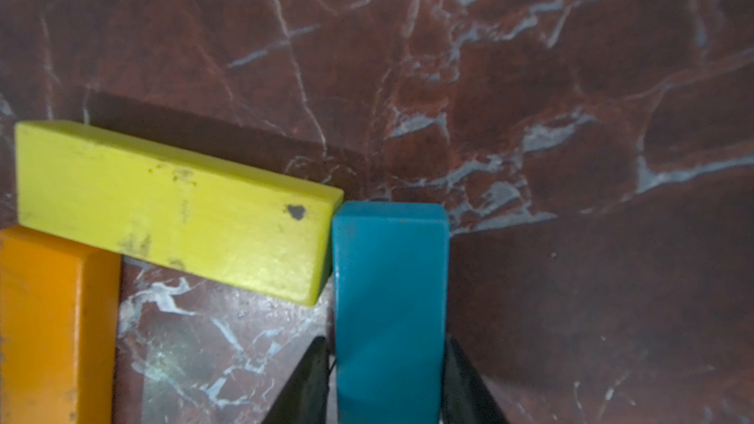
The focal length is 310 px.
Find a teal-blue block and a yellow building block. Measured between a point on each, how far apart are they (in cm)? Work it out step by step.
Teal-blue block: pixel (389, 239), depth ≈ 7.5 cm
Yellow building block: pixel (225, 221), depth ≈ 8.1 cm
Offset across the image ≈ 4.3 cm
Depth offset = 8.1 - 7.5 = 0.6 cm
Distance = √(offset across the image² + depth offset²) = √(4.3² + 0.6²) = 4.3 cm
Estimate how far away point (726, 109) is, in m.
0.077
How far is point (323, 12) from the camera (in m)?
0.083
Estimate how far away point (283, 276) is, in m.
0.082
